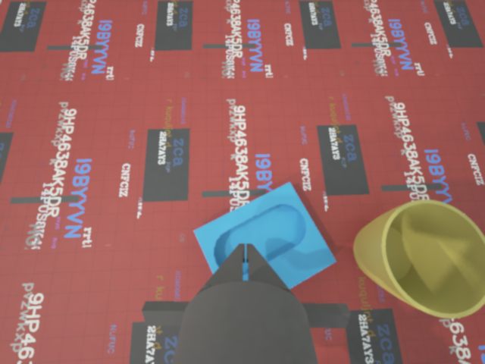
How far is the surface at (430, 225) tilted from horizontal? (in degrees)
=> ~79 deg
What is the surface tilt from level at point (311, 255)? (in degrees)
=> ~0 deg
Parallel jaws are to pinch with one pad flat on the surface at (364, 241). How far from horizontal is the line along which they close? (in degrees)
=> ~11 deg
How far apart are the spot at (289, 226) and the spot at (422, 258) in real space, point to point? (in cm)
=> ~10.2 cm
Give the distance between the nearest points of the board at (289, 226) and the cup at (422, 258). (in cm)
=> ~1.7 cm
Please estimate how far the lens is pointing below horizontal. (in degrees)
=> ~74 deg
